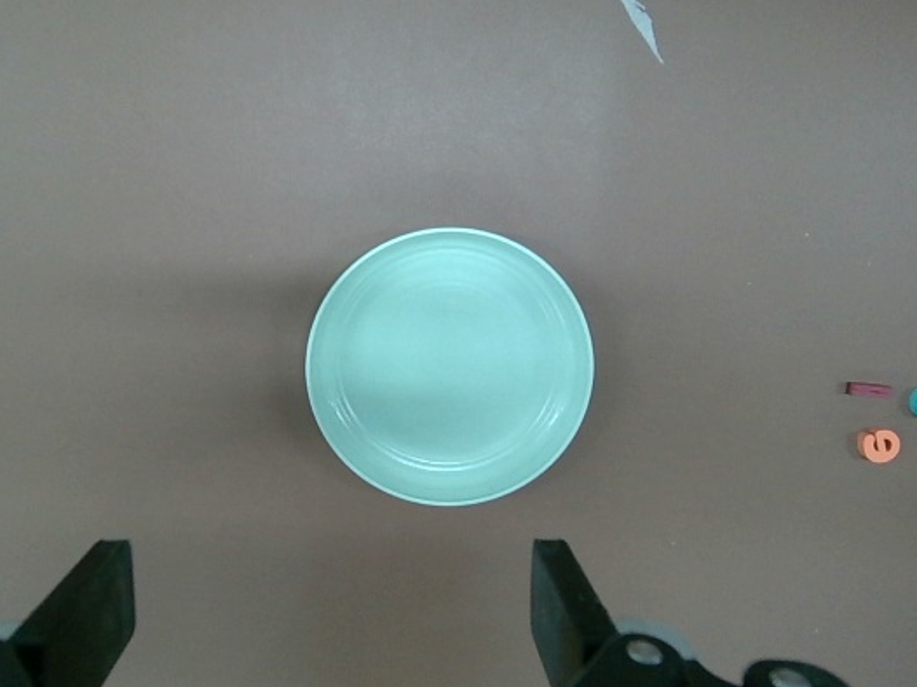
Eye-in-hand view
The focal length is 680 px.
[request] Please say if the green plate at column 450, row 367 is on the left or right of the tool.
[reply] right
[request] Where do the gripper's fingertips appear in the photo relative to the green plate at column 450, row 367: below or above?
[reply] below
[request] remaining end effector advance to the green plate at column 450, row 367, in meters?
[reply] about 0.320 m
